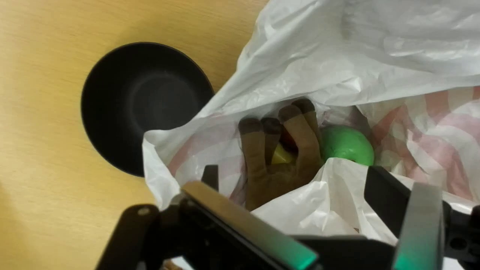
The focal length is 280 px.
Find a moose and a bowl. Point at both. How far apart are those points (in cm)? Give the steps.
Moose: at (279, 177), depth ≈ 34.0 cm
Bowl: at (107, 98), depth ≈ 37.6 cm
Offset in the image plane ≈ 25.3 cm
Depth offset = 37.6 - 34.0 = 3.6 cm
Total distance = √(offset in the image plane² + depth offset²) = √(25.3² + 3.6²) = 25.6 cm
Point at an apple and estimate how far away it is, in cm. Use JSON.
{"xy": [347, 144], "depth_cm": 34.4}
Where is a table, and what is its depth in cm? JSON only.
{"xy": [38, 56], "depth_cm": 39.8}
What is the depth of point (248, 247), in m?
0.08
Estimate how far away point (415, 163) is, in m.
0.29
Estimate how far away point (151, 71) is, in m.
0.39
